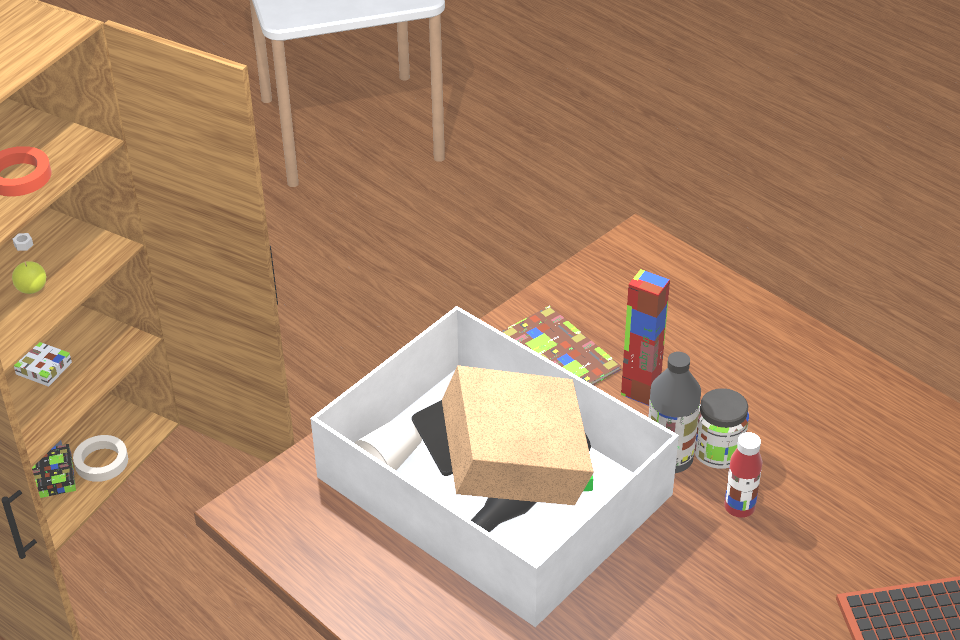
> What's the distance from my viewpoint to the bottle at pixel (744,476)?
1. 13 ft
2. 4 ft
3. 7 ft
3. 7 ft
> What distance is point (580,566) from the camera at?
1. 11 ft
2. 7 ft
2. 7 ft
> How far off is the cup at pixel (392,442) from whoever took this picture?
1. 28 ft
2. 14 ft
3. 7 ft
3. 7 ft
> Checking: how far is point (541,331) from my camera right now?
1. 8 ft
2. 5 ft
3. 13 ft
1. 8 ft
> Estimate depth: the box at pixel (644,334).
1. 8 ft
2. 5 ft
1. 8 ft
